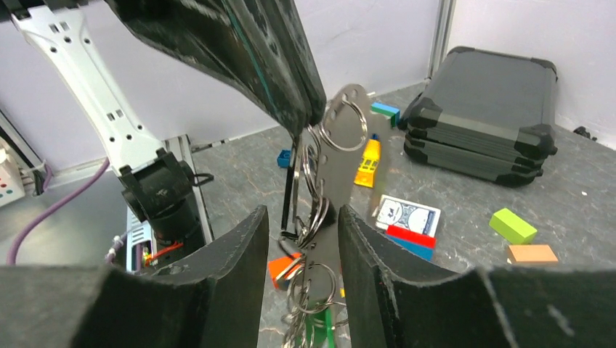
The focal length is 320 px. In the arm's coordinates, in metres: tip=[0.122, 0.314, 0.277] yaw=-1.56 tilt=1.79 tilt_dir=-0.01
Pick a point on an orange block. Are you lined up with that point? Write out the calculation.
Orange block: pixel (527, 254)
Going straight down, the gripper lands: below the image
Error right in the image ≈ 0.264 m
Error up in the image ≈ 0.146 m
Image right, in the arm's axes = (cos(yaw), sin(yaw)) = (cos(-1.56), sin(-1.56)) = (0.011, -1.000)
Image up, in the arm's axes = (-sin(yaw), cos(yaw)) = (1.000, 0.011)
Move = error right × image right + error up × image up = 0.264 × (0.011, -1.000) + 0.146 × (1.000, 0.011) = (0.149, -0.262) m
Target = tip + move = (0.122, 0.314) + (0.149, -0.262) = (0.271, 0.052) m
Length of the move = √(0.149² + (-0.262)²) = 0.301 m
Lined up (within 0.02 m)? 0.301 ≥ 0.02, so no
